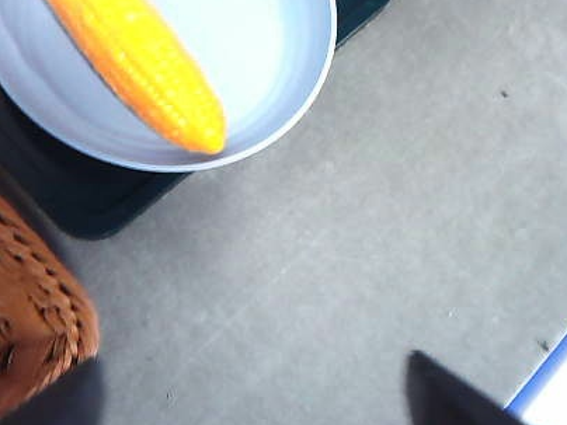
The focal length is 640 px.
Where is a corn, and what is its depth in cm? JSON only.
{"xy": [110, 20], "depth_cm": 34.2}
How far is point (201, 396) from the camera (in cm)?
34.2
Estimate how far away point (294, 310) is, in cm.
36.3
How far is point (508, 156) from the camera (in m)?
0.41
